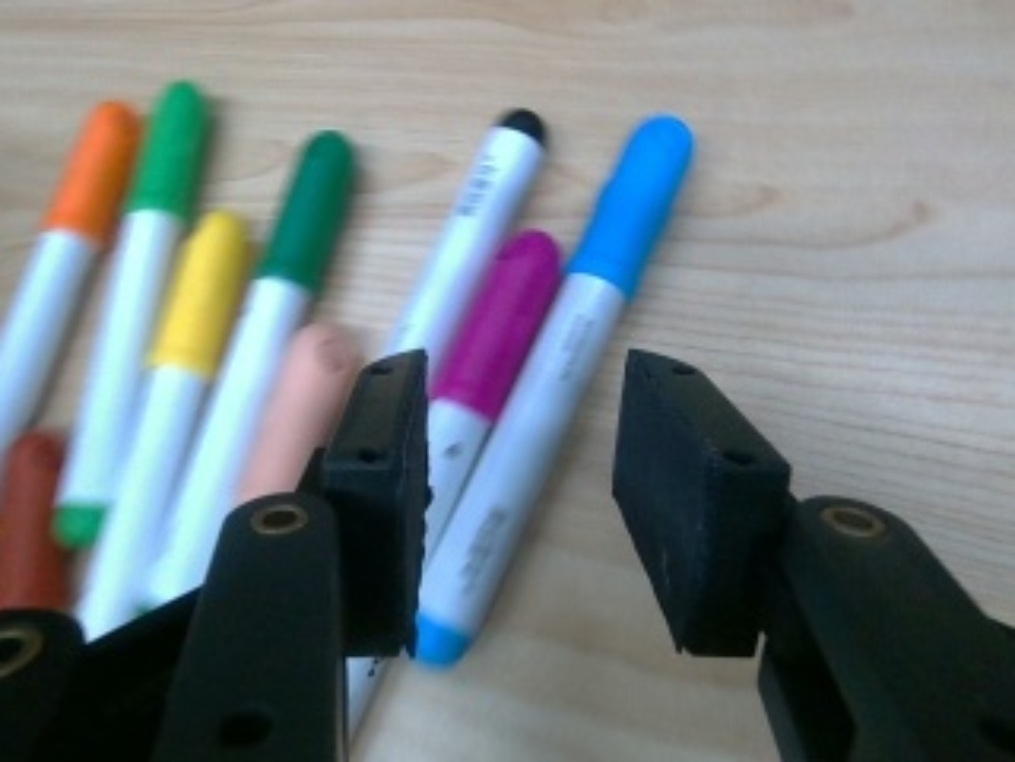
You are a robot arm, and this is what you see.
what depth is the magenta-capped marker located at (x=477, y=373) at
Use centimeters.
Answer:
15.3 cm
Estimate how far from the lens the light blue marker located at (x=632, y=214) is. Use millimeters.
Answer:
158 mm
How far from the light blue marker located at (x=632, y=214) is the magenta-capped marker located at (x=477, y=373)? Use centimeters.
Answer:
5.1 cm
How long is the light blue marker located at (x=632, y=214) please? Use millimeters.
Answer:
135 mm
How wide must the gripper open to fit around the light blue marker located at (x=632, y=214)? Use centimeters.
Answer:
1.4 cm
